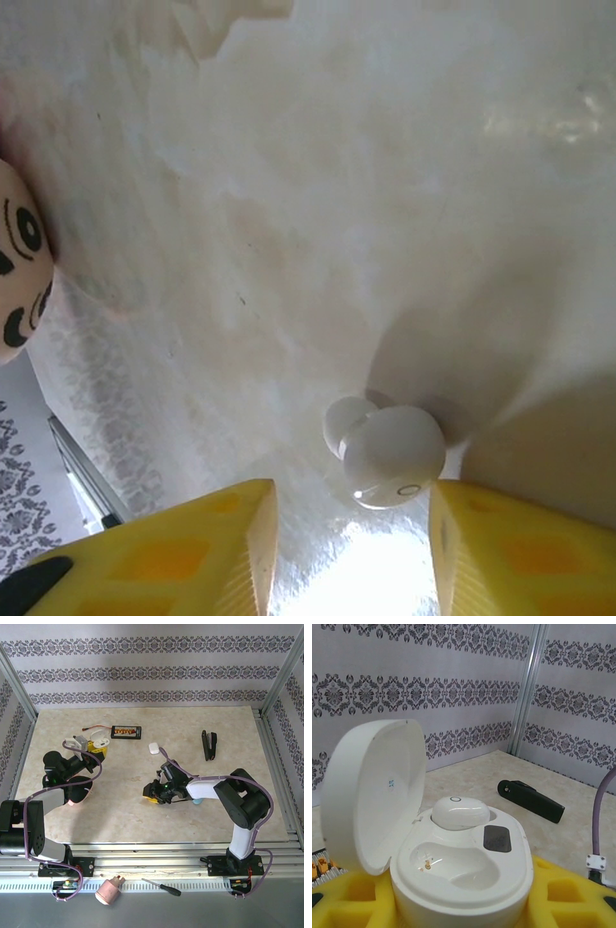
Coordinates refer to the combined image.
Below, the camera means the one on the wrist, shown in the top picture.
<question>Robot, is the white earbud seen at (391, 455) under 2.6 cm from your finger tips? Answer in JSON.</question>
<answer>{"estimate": true}</answer>
